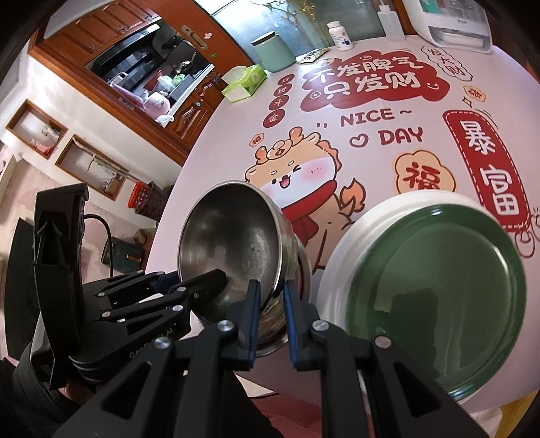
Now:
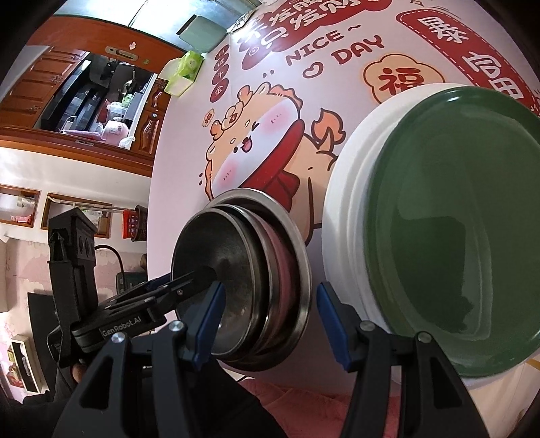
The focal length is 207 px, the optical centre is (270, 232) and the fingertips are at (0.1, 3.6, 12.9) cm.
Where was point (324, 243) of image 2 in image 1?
[322, 282]
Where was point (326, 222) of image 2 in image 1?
[328, 267]
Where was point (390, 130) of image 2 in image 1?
[394, 220]
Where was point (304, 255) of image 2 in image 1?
[310, 282]
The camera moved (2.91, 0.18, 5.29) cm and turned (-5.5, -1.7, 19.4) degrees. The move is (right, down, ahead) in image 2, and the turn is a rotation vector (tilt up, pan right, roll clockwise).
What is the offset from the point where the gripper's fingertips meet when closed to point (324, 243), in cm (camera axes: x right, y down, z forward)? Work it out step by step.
In image 1: (322, 282)
Lens distortion: too large to triangulate
Depth by eye ≈ 14.6 cm
Right of the camera = (x - centre x) · depth / focal length = (324 - 270) · 14.6 / 207 = 3.8 cm
Down from the camera = (y - centre y) · depth / focal length = (243 - 232) · 14.6 / 207 = 0.8 cm
From the fingertips = (right, down, depth) - fingertips = (3.8, 0.8, 14.6) - (0.1, 3.6, 12.9) = (3.7, -2.8, 1.7) cm
Is that point where the fingertips would close? no
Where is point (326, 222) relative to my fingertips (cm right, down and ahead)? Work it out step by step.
In image 1: (328, 267)
Lens distortion: too large to triangulate
Depth by eye ≈ 14.7 cm
Right of the camera = (x - centre x) · depth / focal length = (326 - 270) · 14.7 / 207 = 4.0 cm
Down from the camera = (y - centre y) · depth / focal length = (222 - 232) · 14.7 / 207 = -0.7 cm
From the fingertips = (right, down, depth) - fingertips = (4.0, -0.7, 14.7) - (0.1, 3.6, 12.9) = (3.9, -4.3, 1.8) cm
Is that point where the fingertips would close? no
